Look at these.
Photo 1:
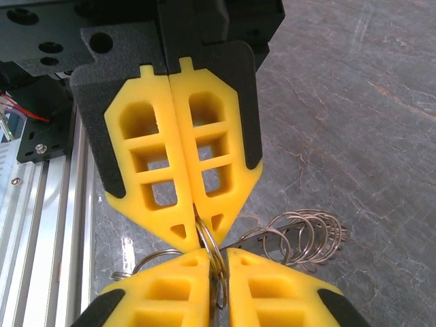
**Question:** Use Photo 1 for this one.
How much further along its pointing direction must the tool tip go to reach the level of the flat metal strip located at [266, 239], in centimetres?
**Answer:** 11.1

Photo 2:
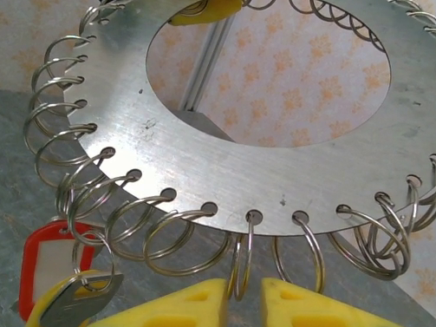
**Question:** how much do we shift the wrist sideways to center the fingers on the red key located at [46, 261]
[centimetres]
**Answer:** left by 6.6

